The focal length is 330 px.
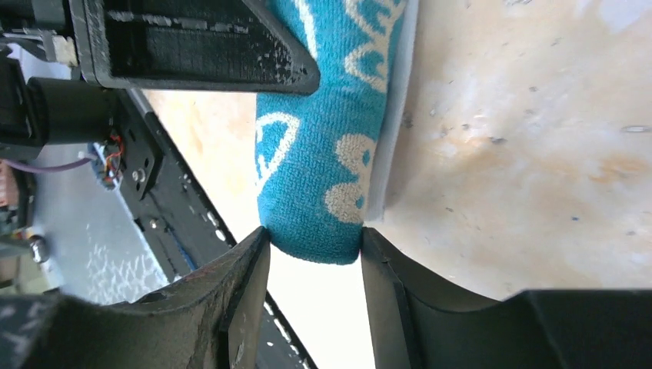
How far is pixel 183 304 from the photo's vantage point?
66 millimetres

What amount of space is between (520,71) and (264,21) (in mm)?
100

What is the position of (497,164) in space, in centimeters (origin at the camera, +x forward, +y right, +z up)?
(14.1, 7.3, 0.9)

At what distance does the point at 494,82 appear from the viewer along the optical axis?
0.446 feet

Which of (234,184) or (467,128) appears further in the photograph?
(234,184)

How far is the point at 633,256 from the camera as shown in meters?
0.119

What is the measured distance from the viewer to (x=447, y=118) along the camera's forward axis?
5.91 inches

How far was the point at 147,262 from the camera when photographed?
14.21 inches

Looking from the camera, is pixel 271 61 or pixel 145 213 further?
pixel 145 213

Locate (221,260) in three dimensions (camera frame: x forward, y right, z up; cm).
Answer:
(10.1, -3.2, -2.3)

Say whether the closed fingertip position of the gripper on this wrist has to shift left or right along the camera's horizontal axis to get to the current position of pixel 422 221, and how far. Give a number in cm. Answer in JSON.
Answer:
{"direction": "right", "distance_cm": 5.2}

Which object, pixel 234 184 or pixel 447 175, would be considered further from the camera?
pixel 234 184

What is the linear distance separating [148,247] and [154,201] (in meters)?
0.060

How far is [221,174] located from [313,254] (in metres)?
0.152

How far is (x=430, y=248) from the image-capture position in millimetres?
166

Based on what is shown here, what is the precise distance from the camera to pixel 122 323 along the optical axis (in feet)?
0.140

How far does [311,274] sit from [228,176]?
100mm

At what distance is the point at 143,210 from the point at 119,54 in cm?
27.9

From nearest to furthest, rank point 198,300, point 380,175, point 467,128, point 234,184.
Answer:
point 198,300 < point 467,128 < point 380,175 < point 234,184

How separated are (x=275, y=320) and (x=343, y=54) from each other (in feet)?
0.672

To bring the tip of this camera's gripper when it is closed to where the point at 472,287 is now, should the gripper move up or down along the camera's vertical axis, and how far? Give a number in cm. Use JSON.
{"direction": "down", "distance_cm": 2.8}

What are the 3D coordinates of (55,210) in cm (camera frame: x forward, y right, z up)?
(54.5, -44.9, -3.9)

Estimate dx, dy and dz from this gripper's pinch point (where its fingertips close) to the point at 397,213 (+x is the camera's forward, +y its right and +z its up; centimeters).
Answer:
(2.5, 4.1, 0.7)

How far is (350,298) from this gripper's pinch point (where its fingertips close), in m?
0.075

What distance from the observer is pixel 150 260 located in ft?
1.165

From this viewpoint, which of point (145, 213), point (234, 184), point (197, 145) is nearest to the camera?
point (234, 184)

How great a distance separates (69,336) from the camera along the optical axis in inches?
1.36
